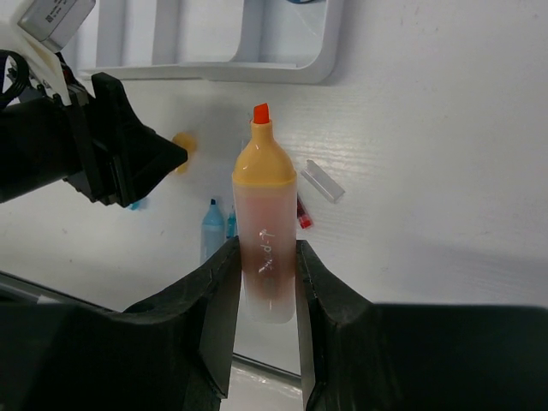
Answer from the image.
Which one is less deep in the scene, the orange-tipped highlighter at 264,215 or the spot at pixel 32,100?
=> the orange-tipped highlighter at 264,215
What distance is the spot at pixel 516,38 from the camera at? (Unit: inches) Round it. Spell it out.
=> ten inches
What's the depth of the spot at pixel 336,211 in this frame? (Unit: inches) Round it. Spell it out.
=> twelve inches
